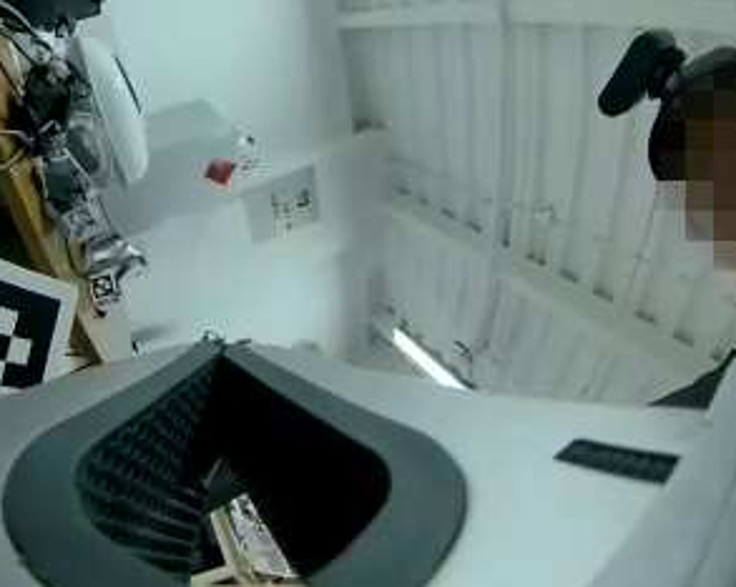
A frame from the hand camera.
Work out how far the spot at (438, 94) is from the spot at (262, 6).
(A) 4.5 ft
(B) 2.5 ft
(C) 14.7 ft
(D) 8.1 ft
(A)

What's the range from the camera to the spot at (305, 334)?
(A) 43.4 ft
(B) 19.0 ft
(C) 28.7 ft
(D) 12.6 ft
(D)

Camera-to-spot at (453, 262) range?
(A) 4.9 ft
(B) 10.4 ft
(B)

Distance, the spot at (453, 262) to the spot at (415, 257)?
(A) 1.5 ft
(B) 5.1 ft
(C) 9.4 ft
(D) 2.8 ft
(A)

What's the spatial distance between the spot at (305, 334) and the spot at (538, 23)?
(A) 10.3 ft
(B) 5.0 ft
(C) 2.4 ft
(A)

